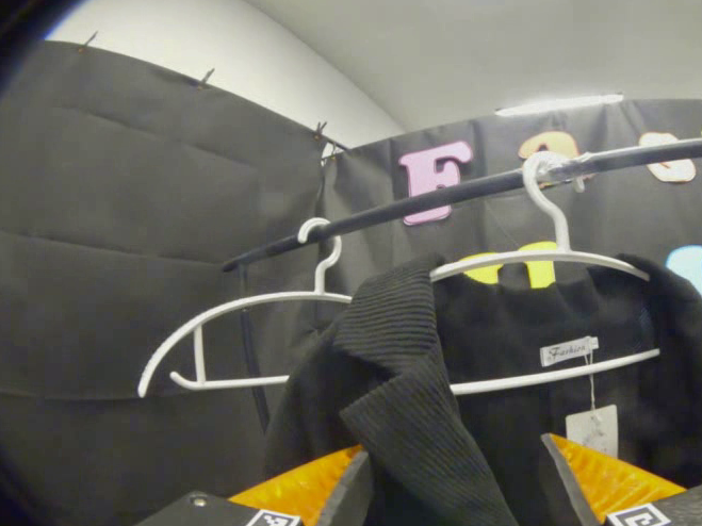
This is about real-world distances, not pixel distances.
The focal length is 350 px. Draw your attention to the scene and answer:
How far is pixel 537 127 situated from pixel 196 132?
1266mm

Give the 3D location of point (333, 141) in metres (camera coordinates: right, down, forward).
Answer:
(-0.121, -0.706, 1.668)

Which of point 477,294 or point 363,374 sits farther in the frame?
point 477,294

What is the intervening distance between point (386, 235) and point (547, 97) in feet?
8.073

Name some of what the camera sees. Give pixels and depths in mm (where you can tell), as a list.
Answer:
- black rail (559,175): 235 mm
- black jacket (434,441): 134 mm
- empty white hanger (241,339)

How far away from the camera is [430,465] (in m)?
0.129

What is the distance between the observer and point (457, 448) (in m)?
0.136

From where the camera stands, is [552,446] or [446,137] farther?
[446,137]

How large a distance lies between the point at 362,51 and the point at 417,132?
1905 millimetres

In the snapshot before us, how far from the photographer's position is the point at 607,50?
150.7cm

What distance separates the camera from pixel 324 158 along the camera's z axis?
5.251ft

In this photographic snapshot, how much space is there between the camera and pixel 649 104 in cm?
77.3

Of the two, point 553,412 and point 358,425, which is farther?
point 553,412

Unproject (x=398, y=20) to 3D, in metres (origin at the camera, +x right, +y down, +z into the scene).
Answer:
(0.178, -2.196, 2.066)

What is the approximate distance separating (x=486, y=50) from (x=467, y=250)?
228.3 cm

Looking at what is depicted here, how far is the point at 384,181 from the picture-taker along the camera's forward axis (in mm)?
1340

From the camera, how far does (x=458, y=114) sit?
3.011 metres

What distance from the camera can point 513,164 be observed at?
1.047 meters
